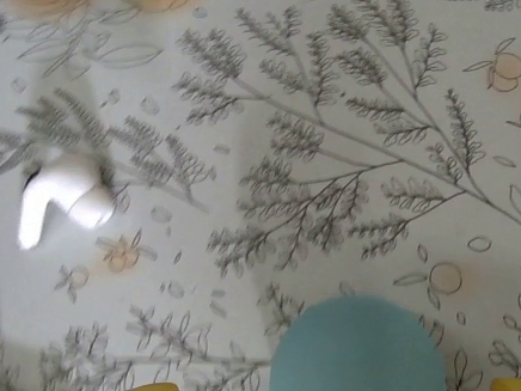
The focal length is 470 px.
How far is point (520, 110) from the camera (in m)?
0.141
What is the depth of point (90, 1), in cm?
16.2
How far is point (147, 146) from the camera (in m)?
0.148
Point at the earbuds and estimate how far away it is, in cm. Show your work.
Location: (59, 194)
Edge pixels: (21, 210), (99, 184)
Apparent size = √((99 - 21)² + (210 - 184)²) = 82 px
Real size ≈ 2.3 cm
Depth = focal length × real size / apparent size = 470 × 2.3 / 82 = 13.2 cm
